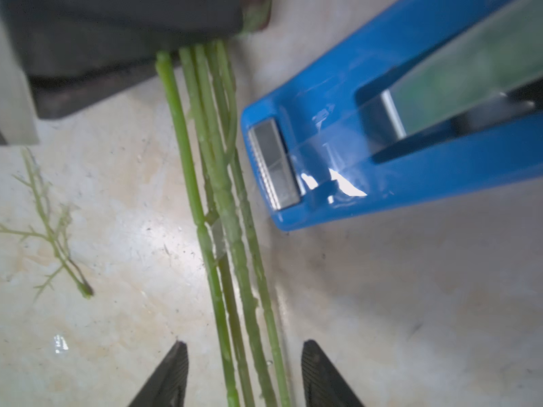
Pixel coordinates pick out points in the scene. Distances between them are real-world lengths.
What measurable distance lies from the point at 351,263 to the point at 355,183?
5.2cm

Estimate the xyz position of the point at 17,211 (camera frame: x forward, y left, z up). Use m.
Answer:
(0.137, 0.174, -0.005)

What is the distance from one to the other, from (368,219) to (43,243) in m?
0.203

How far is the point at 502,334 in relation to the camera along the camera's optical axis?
11.3 cm

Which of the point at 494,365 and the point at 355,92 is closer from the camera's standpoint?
the point at 355,92

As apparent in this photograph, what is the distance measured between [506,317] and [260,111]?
13.5 cm

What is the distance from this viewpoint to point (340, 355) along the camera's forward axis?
0.408 ft

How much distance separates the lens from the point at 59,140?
124mm

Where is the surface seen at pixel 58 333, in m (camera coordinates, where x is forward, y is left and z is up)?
(0.152, 0.161, -0.091)

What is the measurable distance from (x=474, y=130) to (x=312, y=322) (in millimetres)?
101

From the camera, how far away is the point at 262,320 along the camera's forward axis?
0.125 meters

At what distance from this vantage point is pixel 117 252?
5.21 inches

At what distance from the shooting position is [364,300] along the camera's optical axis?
11.8 cm

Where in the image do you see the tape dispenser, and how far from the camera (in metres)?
[417,183], 0.074 metres

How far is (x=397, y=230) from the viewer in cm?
11.0

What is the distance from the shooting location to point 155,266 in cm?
13.1

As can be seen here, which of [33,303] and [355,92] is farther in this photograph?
[33,303]
